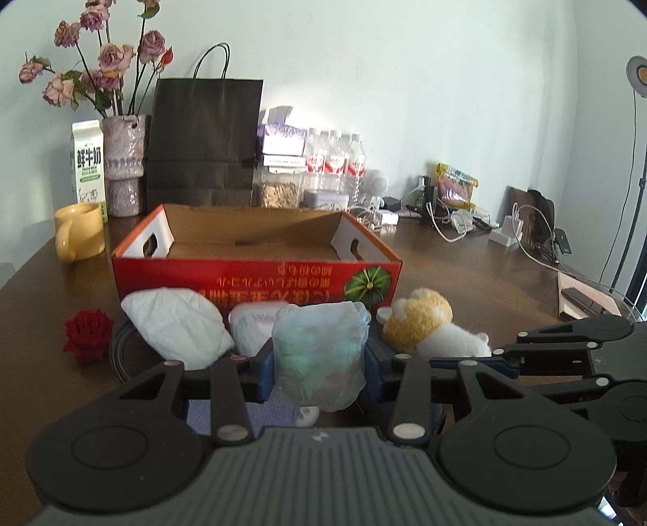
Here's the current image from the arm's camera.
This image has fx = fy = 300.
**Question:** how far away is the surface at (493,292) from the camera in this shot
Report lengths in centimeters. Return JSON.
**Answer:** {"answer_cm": 48.0}

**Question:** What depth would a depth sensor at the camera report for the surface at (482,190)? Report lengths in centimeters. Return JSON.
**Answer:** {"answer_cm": 106.3}

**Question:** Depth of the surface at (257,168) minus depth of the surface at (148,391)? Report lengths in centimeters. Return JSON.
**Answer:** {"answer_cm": 58.9}

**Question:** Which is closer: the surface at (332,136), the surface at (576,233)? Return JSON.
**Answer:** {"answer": "surface at (332,136)"}

